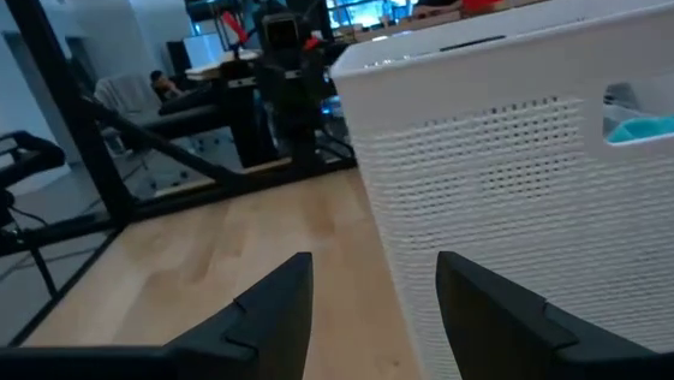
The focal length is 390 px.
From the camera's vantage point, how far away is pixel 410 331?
0.23m

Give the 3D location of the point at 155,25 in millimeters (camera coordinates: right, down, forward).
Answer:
(-1905, -1719, 4083)

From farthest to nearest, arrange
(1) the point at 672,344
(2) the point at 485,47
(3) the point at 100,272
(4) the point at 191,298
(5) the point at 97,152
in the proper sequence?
1. (5) the point at 97,152
2. (3) the point at 100,272
3. (4) the point at 191,298
4. (1) the point at 672,344
5. (2) the point at 485,47

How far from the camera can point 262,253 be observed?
1.675 ft

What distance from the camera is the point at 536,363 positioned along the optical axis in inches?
2.38

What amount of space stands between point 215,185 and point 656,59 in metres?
0.70

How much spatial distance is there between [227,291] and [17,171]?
0.59 meters

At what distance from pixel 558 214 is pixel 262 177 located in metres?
0.61

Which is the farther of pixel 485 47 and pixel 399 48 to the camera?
pixel 399 48

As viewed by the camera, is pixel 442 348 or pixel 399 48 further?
pixel 399 48

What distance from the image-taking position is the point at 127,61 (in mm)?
4179

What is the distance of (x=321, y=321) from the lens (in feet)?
1.18

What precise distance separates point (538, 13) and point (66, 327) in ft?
2.21

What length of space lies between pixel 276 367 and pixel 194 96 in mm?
1219

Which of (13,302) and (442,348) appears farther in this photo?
(13,302)

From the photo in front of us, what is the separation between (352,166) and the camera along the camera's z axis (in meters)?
0.76

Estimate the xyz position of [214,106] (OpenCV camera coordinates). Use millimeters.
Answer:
(-358, -243, 1138)

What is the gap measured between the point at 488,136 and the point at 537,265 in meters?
0.07

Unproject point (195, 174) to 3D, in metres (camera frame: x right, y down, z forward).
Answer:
(-0.297, -0.031, 0.813)

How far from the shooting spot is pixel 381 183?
18.0 cm

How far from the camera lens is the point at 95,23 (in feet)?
13.19

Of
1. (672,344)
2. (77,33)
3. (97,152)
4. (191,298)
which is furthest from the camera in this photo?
(77,33)

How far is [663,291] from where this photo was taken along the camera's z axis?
0.20m
